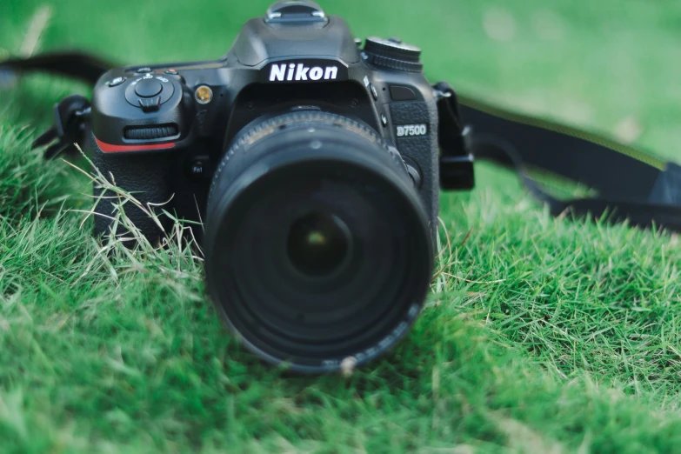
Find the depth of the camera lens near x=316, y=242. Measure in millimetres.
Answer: The camera lens near x=316, y=242 sits about 402 millimetres away.
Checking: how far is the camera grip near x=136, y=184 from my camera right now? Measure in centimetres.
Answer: Roughly 45.9 centimetres.
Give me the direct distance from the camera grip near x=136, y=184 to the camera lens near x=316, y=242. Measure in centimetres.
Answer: About 10.1 centimetres apart.
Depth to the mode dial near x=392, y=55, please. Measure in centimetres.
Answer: 47.0 centimetres.
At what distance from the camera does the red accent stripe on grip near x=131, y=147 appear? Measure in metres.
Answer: It's 0.444 metres away.
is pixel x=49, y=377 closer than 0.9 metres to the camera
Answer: Yes
